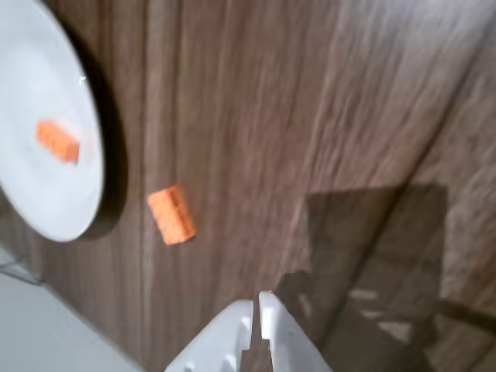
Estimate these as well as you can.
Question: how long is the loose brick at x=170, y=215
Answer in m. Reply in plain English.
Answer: The actual length of the loose brick at x=170, y=215 is close to 0.035 m.

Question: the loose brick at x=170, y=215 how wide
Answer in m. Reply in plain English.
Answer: A gripper closing on the loose brick at x=170, y=215 needs an opening of about 0.022 m.

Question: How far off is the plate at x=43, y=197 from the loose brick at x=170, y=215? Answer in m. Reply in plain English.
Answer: The Euclidean distance from the loose brick at x=170, y=215 to the plate at x=43, y=197 measures 0.165 m.

